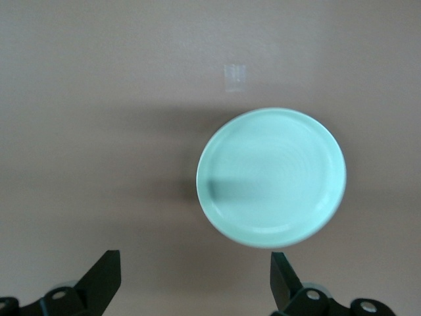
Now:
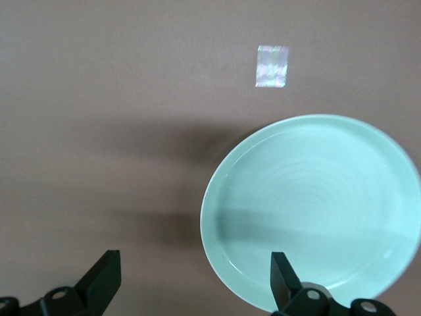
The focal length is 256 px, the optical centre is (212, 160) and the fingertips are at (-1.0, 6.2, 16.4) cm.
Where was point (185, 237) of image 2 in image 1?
[185, 195]
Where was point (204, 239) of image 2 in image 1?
[200, 199]
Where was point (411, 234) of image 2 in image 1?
[339, 181]
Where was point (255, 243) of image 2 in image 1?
[237, 200]
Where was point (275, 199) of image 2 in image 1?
[247, 167]
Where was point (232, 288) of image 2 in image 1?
[223, 231]
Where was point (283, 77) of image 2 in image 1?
[244, 84]
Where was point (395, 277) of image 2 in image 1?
[330, 211]
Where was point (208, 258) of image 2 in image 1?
[204, 212]
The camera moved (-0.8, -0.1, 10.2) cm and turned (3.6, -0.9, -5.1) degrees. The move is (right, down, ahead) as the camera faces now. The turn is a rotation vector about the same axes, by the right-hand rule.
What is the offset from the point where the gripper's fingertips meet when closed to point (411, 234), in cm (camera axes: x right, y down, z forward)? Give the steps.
Same point in image 1: (339, 181)
Lens distortion: small
With the camera's turn undone = (339, 181) rotated by (-3.6, 0.9, 5.1) degrees = (342, 209)
Parallax in x = 342 - 411 = -69 px
Pixels from centre = 342 - 212 = 130 px
Depth = (focal length * move right - pixels from centre * move ahead) / parallax = (256 * (-0.8) - 130 * 10.2) / (-69) = (-204.8 - 1326) / (-69) = -1530.8 / (-69) = 22.2 cm
Right of the camera: about 17.4 cm
Down from the camera: about 6.5 cm
Offset = (right, down, depth) - fingertips = (17.4, 6.5, 22.2) - (-1.0, 6.2, 16.4) = (18.4, 0.3, 5.8) cm
Would closing now pinch that exact spot? no
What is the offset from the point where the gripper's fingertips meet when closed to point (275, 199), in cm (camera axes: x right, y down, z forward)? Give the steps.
Same point in image 1: (247, 167)
Lens distortion: small
With the camera's turn undone = (247, 167) rotated by (-3.6, 0.9, 5.1) degrees = (250, 186)
Parallax in x = 250 - 275 = -25 px
Pixels from centre = 250 - 212 = 38 px
Depth = (focal length * move right - pixels from centre * move ahead) / parallax = (256 * (-0.8) - 38 * 10.2) / (-25) = (-204.8 - 387.6) / (-25) = -592.4 / (-25) = 23.7 cm
Right of the camera = (x - centre x) * depth / focal length = (275 - 212) * 23.7 / 256 = 5.8 cm
Down from the camera = (y - centre y) * depth / focal length = (199 - 160) * 23.7 / 256 = 3.6 cm
Offset = (right, down, depth) - fingertips = (5.8, 3.6, 23.7) - (-1.0, 6.2, 16.4) = (6.8, -2.6, 7.3) cm
Would closing now pinch that exact spot? no
